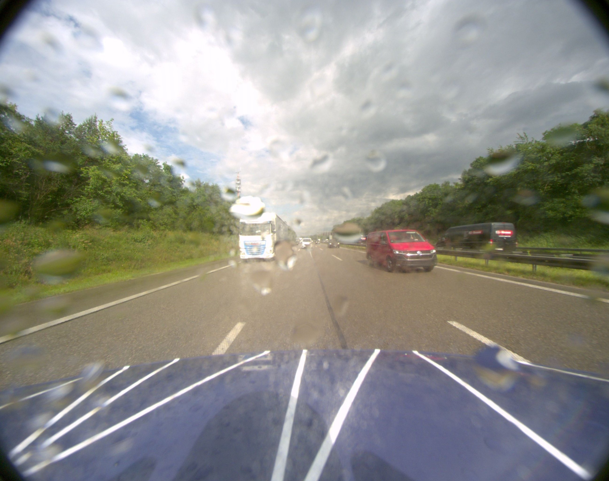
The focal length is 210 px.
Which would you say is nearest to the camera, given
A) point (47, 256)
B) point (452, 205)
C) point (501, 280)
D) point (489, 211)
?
point (501, 280)

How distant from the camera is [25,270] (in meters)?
9.13

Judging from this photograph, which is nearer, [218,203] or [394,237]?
[394,237]

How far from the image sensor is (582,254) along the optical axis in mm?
23811

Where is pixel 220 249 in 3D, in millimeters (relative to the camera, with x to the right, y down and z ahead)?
(-11385, 931, 28654)

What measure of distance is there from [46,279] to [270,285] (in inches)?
401

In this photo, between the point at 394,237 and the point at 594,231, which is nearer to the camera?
the point at 394,237

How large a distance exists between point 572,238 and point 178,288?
1689 inches

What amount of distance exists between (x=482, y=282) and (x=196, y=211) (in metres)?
37.1

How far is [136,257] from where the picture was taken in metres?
14.7

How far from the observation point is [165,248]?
1899 centimetres

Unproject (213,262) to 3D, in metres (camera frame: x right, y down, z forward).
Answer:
(-8.31, 1.73, 19.24)

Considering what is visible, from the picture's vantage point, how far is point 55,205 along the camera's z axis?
1744cm

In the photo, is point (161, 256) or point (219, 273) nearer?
point (219, 273)

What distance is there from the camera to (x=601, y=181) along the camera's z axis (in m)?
28.4

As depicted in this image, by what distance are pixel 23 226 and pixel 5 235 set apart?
2597mm

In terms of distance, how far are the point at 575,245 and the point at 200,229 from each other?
164ft

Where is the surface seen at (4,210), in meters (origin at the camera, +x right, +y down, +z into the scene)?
(-18.04, -1.92, 12.80)

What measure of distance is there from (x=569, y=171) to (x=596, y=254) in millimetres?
16766

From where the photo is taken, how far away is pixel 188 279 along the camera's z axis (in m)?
10.2

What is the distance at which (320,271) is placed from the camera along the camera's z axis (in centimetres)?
1160

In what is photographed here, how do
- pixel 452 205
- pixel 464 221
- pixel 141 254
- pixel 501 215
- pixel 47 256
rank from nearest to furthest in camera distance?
pixel 47 256, pixel 141 254, pixel 501 215, pixel 464 221, pixel 452 205

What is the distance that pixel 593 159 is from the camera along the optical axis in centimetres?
2829
